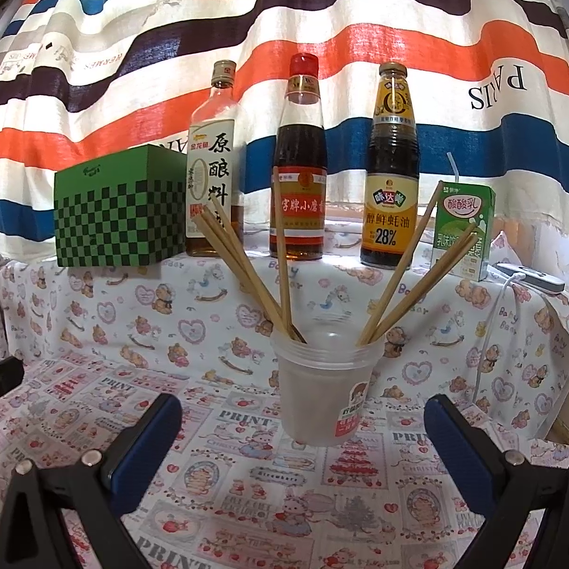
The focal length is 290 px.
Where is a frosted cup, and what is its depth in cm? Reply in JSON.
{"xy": [325, 376], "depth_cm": 20.7}
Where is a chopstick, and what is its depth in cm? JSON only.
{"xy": [468, 238], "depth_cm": 18.2}
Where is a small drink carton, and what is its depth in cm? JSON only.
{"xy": [463, 204], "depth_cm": 26.5}
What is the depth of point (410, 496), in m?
0.179
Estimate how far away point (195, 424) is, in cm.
25.3
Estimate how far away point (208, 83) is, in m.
0.306
